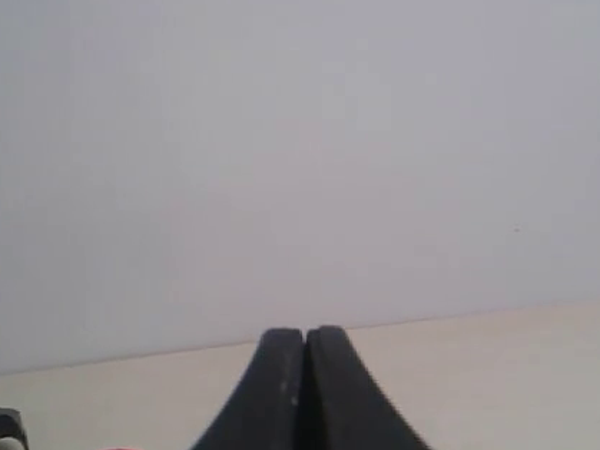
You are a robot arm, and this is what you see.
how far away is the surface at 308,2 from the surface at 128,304 359 mm.
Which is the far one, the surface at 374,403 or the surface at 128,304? The surface at 128,304.
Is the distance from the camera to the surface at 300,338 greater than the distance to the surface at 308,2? No.
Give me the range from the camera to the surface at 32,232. 726 mm.
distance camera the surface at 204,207 694 mm.
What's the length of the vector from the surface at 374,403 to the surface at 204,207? 613 mm.
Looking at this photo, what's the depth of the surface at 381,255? 691 mm.
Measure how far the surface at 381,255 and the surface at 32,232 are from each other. 356 mm.
